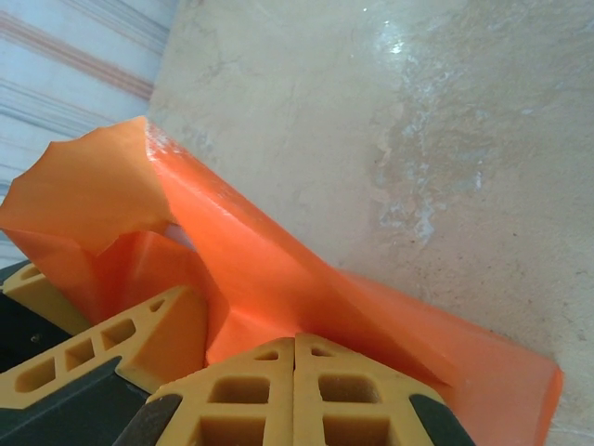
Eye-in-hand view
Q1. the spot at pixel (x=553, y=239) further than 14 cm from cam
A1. yes

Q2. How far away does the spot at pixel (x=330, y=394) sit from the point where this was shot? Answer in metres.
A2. 0.074 m

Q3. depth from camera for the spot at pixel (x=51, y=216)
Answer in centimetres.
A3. 13.7 cm

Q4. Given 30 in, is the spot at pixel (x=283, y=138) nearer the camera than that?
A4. yes

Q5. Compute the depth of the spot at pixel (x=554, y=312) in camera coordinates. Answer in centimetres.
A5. 18.4 cm

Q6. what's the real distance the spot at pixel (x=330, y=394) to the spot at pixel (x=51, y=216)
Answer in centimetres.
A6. 12.3 cm

